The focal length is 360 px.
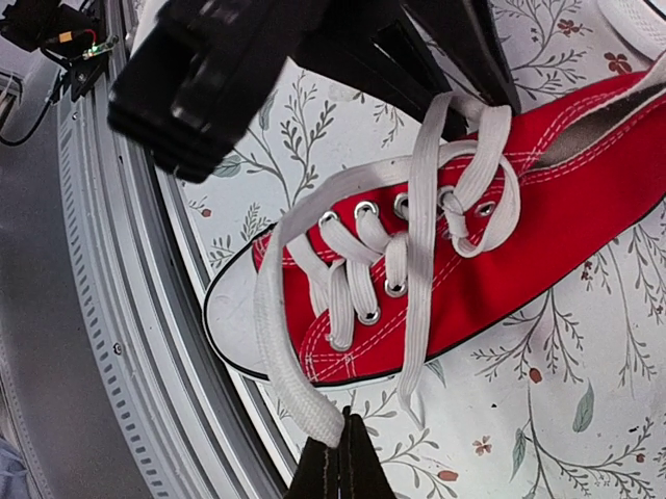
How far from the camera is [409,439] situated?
0.540 ft

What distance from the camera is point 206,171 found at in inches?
2.49

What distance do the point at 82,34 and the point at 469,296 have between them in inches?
19.16

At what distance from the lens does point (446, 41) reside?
95 millimetres

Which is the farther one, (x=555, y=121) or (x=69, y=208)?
(x=69, y=208)

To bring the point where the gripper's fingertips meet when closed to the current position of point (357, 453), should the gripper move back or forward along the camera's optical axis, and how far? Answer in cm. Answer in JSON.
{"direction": "back", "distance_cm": 2.3}

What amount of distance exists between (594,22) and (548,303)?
0.17 meters

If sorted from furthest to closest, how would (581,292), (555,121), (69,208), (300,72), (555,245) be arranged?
1. (69,208)
2. (300,72)
3. (581,292)
4. (555,245)
5. (555,121)

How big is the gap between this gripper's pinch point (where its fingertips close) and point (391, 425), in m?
0.09

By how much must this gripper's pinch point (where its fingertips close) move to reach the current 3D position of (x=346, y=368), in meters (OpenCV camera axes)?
(0.003, 0.000, 0.054)

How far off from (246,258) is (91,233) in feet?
0.73

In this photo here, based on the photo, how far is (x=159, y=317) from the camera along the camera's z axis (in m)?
0.24

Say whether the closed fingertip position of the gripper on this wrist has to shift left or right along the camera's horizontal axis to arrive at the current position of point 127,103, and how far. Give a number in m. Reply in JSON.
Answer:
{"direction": "left", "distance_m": 0.034}

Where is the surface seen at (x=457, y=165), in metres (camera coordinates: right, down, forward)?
(0.042, -0.028, 0.116)

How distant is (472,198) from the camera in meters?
0.11

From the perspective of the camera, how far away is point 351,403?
0.18 metres

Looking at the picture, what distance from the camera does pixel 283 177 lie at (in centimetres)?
20.4

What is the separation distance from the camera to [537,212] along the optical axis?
0.12 m

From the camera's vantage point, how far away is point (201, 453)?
213mm

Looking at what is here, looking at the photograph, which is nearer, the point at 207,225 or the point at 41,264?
the point at 207,225

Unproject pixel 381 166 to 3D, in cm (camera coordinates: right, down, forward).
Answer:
(1.7, -2.9, 12.7)

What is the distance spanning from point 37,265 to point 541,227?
1.620ft

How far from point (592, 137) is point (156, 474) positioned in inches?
14.22

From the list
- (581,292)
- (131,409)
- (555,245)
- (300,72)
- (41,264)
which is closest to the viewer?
(555,245)

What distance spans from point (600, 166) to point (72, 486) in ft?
1.93

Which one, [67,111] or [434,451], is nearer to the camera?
[434,451]

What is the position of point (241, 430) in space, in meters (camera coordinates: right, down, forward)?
(-0.062, 0.123, 0.210)
